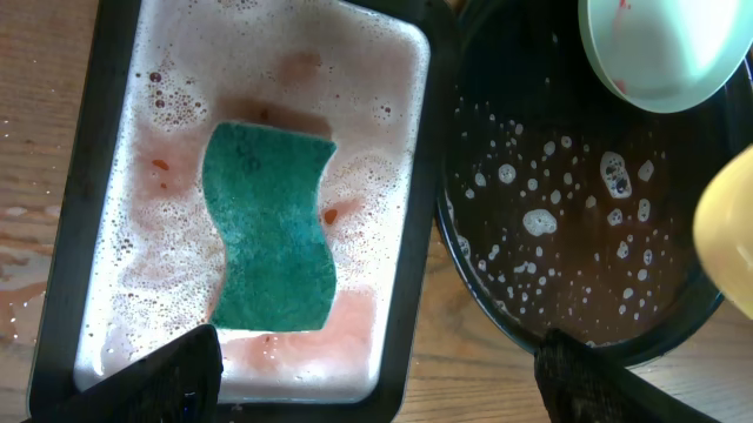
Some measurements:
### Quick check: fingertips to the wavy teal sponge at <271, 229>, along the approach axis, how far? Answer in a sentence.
Ignoring sideways offset, the wavy teal sponge at <271, 229> is ahead of the fingertips along the gripper's axis by 11.9 cm.

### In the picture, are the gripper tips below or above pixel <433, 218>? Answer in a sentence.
The gripper tips appear below pixel <433, 218> in the picture.

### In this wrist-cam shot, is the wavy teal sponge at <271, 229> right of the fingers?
nope

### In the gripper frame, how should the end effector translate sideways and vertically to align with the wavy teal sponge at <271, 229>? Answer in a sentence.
The in-plane displacement from the gripper axis to the wavy teal sponge at <271, 229> amounts to 6.1 cm to the left and 3.2 cm down.

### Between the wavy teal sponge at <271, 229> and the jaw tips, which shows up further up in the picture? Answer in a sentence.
The wavy teal sponge at <271, 229> is further up in the picture.

